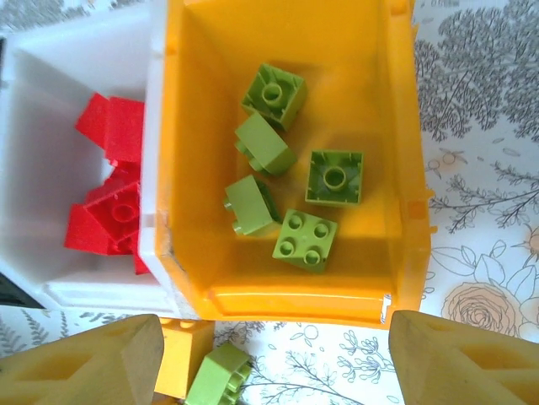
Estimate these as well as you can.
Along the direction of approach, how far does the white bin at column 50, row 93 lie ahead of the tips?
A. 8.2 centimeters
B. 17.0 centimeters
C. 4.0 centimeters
B
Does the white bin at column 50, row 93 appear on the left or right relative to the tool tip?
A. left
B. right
A
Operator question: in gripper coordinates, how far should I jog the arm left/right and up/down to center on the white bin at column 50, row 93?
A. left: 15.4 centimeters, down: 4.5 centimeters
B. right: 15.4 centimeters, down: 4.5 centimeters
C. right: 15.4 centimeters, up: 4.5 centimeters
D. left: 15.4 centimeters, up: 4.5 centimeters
D
